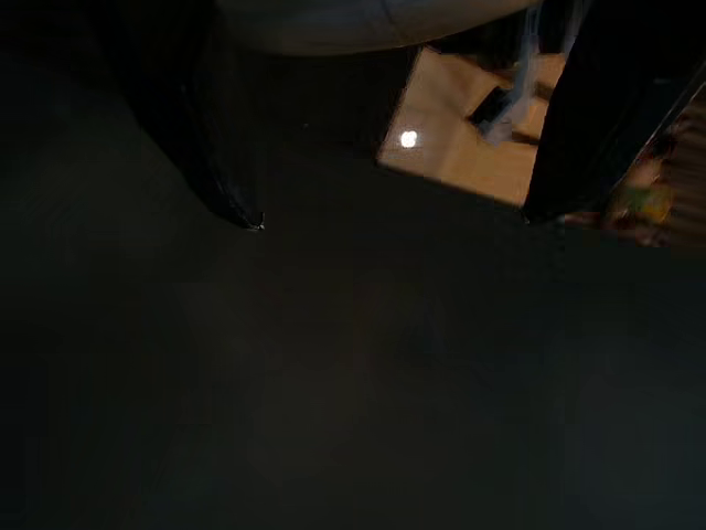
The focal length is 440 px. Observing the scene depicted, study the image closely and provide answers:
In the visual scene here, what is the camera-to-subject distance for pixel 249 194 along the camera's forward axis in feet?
0.326

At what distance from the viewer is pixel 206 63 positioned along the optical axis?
0.071m

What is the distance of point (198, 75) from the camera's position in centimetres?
6.9

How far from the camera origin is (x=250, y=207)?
100 mm

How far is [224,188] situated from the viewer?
0.287ft

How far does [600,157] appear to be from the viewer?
0.079 metres

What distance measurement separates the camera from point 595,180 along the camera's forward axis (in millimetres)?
84

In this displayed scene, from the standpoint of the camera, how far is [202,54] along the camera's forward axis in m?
0.069
